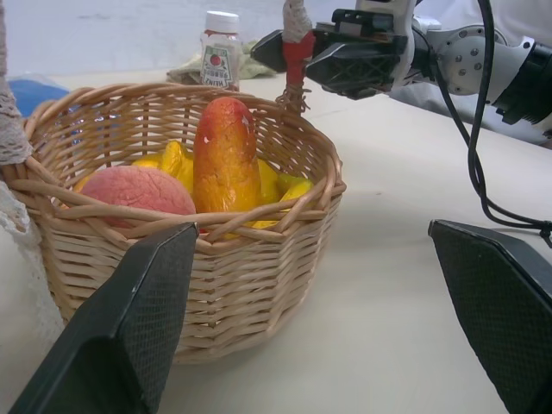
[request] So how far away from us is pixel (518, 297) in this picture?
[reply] 64 millimeters
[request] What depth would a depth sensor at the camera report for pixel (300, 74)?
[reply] 236 millimeters
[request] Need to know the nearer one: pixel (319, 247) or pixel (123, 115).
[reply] pixel (319, 247)
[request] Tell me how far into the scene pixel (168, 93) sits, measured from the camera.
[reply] 278 millimeters
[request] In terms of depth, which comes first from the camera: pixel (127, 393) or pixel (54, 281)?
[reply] pixel (127, 393)
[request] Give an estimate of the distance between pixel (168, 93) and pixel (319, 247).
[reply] 181 millimeters
